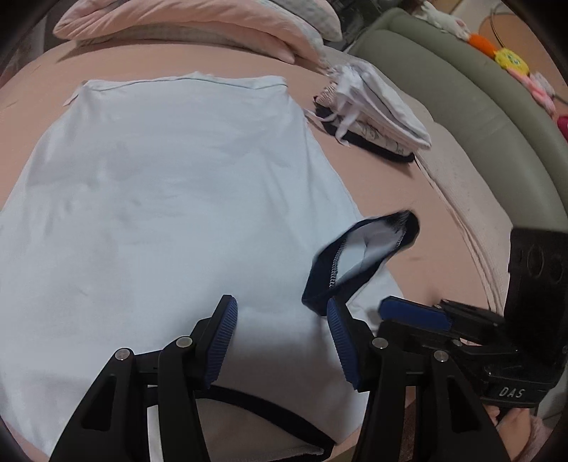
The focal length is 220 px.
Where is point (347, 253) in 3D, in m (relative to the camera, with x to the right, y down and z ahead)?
(0.050, 0.009, 0.158)

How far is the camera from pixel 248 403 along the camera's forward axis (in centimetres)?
10.3

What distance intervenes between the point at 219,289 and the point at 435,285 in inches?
10.49

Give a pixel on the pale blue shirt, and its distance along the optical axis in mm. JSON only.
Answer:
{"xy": [170, 213], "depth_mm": 143}

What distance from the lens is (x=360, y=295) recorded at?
16.8 centimetres

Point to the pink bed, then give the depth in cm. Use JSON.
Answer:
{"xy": [408, 184], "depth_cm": 33.8}

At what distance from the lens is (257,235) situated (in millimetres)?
159

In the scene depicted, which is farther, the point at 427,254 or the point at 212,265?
the point at 427,254

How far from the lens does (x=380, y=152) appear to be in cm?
34.4

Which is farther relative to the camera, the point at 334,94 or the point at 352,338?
the point at 334,94

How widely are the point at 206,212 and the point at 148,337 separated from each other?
96 mm

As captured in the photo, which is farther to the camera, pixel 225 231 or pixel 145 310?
pixel 225 231

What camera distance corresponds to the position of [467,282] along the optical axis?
10.84 inches

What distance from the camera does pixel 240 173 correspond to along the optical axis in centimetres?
18.4

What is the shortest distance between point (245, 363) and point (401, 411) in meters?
0.097

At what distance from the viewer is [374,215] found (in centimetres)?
24.7

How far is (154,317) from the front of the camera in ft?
0.349

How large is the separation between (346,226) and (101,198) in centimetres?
21.5

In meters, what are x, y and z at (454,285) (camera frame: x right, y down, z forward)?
(0.271, 0.068, 0.255)
